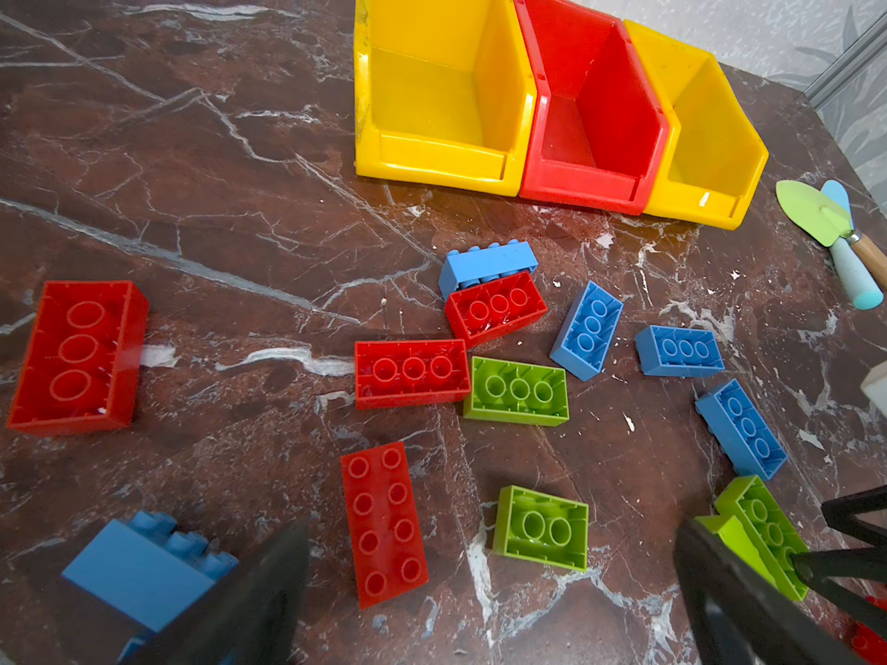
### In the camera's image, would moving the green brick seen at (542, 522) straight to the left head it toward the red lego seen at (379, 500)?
yes

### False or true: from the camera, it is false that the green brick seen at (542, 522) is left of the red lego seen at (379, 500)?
true

